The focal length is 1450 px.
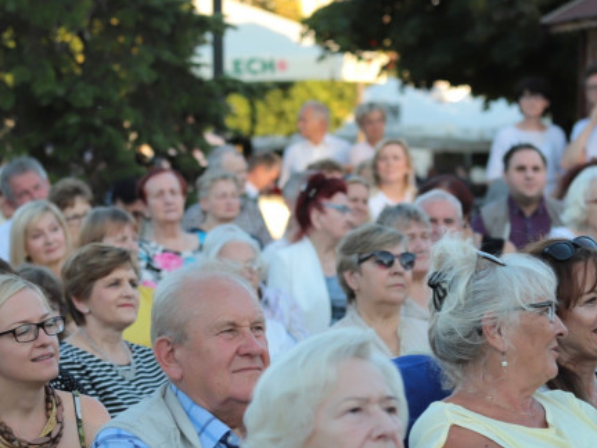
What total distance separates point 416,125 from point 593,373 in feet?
62.7

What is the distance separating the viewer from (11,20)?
38.9 feet

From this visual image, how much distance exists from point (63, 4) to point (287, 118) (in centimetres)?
2420

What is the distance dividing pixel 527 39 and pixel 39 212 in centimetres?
1093

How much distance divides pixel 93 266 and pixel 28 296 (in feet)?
4.61

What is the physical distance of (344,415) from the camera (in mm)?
2937

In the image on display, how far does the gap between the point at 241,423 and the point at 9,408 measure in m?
0.93

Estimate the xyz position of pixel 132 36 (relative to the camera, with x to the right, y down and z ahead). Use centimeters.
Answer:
(-137, -154, 1226)

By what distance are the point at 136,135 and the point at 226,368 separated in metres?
8.54

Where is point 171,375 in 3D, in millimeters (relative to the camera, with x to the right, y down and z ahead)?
(-327, 388, 3732)

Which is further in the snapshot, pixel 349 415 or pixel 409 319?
pixel 409 319

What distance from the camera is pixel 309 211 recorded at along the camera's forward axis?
807cm

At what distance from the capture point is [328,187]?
8154 millimetres

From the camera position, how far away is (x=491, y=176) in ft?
39.3

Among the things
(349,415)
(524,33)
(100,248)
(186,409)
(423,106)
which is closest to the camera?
(349,415)

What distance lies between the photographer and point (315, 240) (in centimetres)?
807

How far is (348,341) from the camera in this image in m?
3.03

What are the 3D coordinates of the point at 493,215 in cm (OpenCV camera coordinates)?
(124, -5, 917)

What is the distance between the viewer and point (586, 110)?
1406cm

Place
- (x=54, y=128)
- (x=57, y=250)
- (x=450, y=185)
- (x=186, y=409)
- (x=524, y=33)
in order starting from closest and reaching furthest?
(x=186, y=409) < (x=57, y=250) < (x=450, y=185) < (x=54, y=128) < (x=524, y=33)

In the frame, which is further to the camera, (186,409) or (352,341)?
(186,409)

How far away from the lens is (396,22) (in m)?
18.9

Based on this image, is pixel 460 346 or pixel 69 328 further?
pixel 69 328
